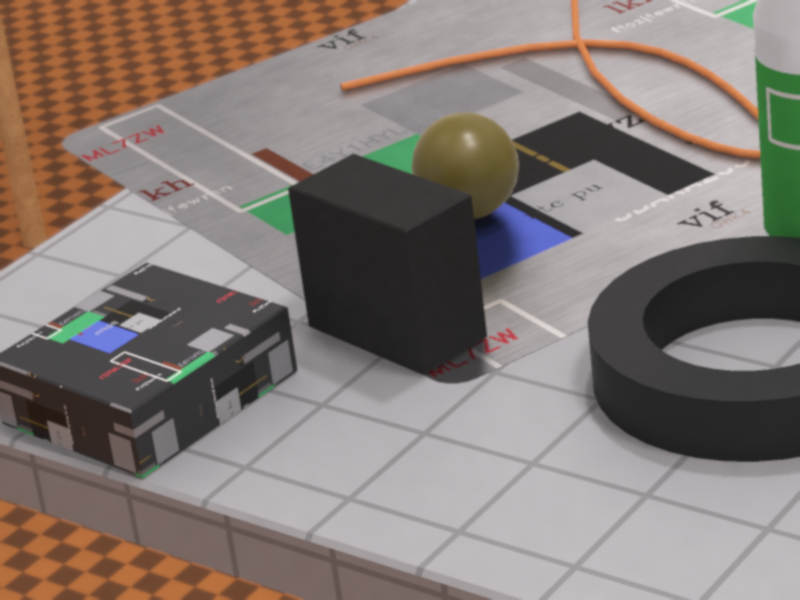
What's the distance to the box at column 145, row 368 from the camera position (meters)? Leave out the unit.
0.911

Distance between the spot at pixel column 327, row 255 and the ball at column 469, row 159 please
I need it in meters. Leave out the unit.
0.092

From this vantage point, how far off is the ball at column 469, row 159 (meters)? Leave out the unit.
1.015

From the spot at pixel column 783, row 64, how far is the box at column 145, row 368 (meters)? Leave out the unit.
0.252

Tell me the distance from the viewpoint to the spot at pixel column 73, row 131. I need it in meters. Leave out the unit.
3.258

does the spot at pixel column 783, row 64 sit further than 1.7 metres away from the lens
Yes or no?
No.

